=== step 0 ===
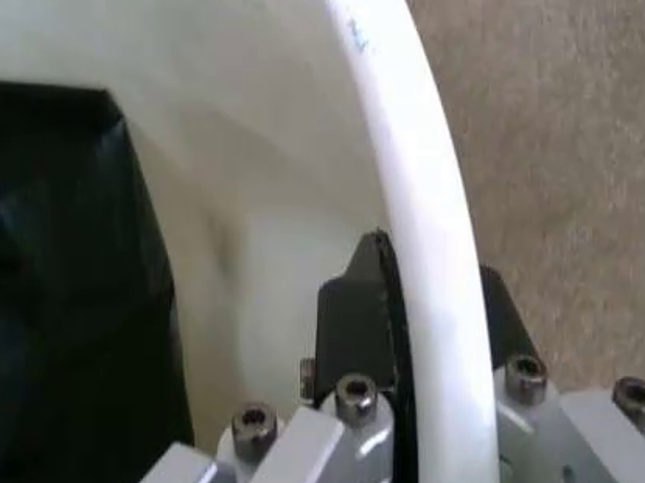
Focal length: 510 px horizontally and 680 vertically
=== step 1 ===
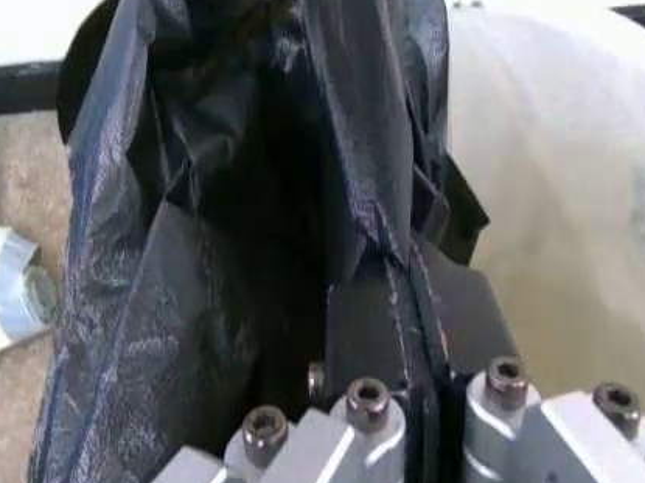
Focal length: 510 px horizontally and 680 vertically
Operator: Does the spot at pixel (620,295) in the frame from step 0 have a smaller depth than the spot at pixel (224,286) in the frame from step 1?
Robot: no
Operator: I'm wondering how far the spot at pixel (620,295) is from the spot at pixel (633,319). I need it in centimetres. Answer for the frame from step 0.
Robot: about 1.4 cm
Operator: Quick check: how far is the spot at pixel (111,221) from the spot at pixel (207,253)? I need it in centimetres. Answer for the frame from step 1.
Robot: about 2.8 cm
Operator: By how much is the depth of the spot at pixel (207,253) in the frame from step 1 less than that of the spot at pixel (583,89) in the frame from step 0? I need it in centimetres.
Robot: 22.5 cm
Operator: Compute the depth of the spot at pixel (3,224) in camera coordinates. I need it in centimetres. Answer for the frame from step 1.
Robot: about 54.1 cm
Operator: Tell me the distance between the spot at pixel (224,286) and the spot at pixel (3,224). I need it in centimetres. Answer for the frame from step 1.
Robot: about 51.2 cm
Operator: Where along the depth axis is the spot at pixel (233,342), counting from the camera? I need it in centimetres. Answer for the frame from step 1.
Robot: about 13.3 cm
